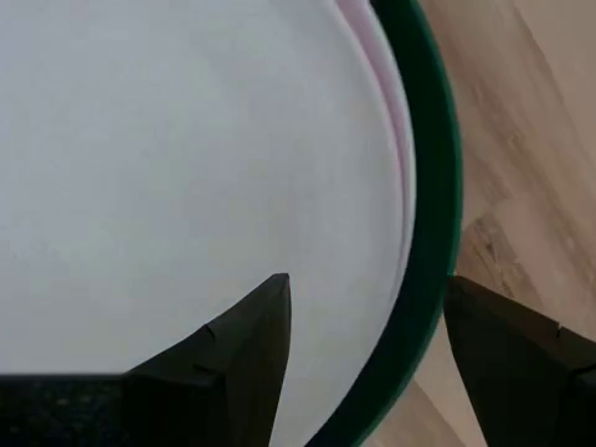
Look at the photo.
| est. distance the spot at pixel (47, 361) to the spot at pixel (330, 328) (cm) | 12.3 |
| est. distance the spot at pixel (424, 361) to the spot at pixel (111, 93) (cm) | 18.0 |
| real distance the spot at pixel (181, 93) to the spot at pixel (489, 302) (cm) | 13.9 |
| the spot at pixel (181, 93) depth (from camera) (cm) | 16.6 |
| proximity winner the spot at pixel (489, 302) vs the spot at pixel (558, 71) | spot at pixel (489, 302) |
| the spot at pixel (424, 361) depth value (cm) | 18.7 |
| the spot at pixel (111, 93) camera range (cm) | 16.6 |
